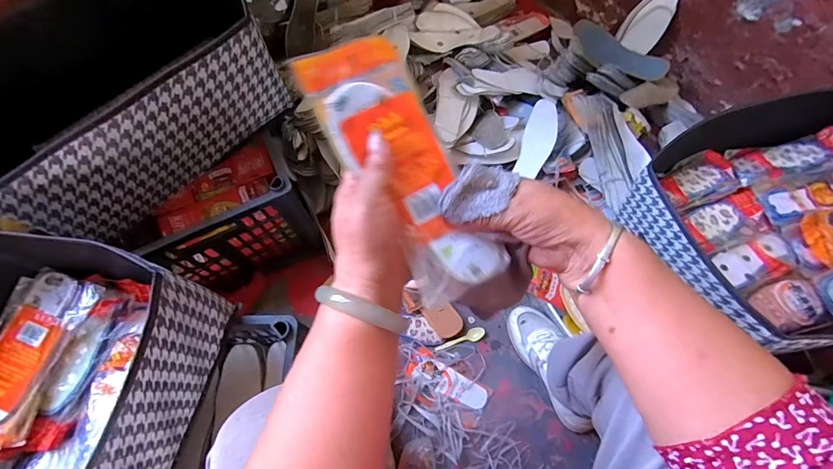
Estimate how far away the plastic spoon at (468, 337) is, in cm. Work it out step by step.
Opposite edges: (435, 347), (485, 335)
True span across the line of sight ≈ 10.5 cm
Apparent span = √((485 − 435)² + (347 − 335)²) = 51 px
Focal length ≈ 380 px
Distance = focal length × true span / apparent span = 380 × 10.5 / 51 = 78.2 cm
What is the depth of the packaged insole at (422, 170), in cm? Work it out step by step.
Opposite edges: (335, 47), (468, 289)
True span across the line of sight ≈ 22.1 cm
Apparent span = √((468 − 335)² + (289 − 47)²) = 276 px
Distance = focal length × true span / apparent span = 380 × 22.1 / 276 = 30.4 cm
